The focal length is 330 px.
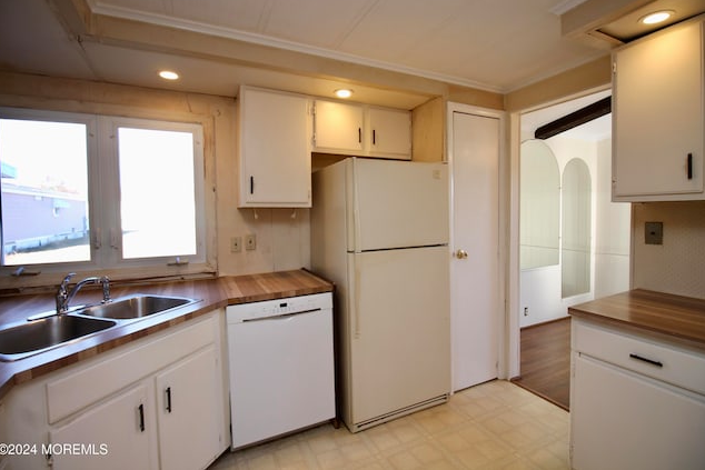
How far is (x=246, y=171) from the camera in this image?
212cm

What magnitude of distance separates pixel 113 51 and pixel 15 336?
1380mm

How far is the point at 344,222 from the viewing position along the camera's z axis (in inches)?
80.2

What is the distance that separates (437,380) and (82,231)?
2.47 m

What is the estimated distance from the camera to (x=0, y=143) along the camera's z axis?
187 centimetres

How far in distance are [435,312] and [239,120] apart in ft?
5.93

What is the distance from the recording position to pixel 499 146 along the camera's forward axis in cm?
258

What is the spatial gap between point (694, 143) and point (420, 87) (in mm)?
1445

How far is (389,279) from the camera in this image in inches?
82.3

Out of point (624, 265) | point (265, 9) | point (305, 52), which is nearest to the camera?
point (265, 9)

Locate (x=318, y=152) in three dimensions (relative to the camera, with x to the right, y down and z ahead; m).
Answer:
(-0.24, -0.59, 2.37)

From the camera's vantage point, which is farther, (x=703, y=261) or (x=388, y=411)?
(x=388, y=411)

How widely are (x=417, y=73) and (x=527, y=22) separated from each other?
27.7 inches

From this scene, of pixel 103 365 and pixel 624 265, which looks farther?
pixel 624 265

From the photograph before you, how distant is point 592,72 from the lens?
2.06m

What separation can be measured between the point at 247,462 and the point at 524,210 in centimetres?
348

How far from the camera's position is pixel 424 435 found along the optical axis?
6.68ft

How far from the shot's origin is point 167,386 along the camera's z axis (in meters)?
1.49

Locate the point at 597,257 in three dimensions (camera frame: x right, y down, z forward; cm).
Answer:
(301, 27, 410)

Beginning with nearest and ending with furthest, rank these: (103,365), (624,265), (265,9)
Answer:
(103,365), (265,9), (624,265)

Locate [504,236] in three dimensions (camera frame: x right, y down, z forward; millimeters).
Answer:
(1191, 9, 2615)

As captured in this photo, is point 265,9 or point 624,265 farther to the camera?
point 624,265

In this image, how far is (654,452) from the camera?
134 cm
